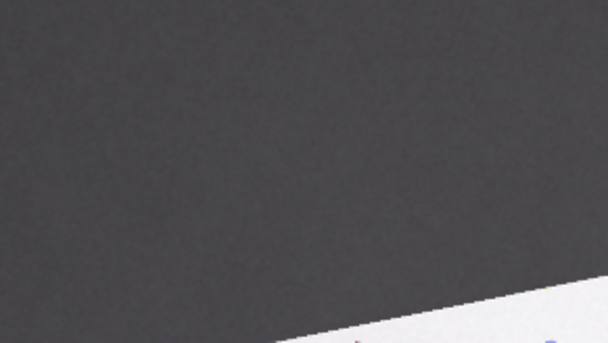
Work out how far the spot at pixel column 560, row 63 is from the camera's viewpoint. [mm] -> I'd say 427 millimetres.
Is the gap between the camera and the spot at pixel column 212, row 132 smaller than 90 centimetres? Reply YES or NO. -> YES.
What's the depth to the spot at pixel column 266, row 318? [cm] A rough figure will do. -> Somewhere near 45 centimetres.
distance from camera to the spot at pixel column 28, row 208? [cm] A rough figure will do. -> It's roughly 45 centimetres from the lens.
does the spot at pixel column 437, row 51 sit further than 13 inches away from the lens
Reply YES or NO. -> YES.
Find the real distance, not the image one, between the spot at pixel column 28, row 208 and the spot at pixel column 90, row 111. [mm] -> Approximately 45 millimetres.
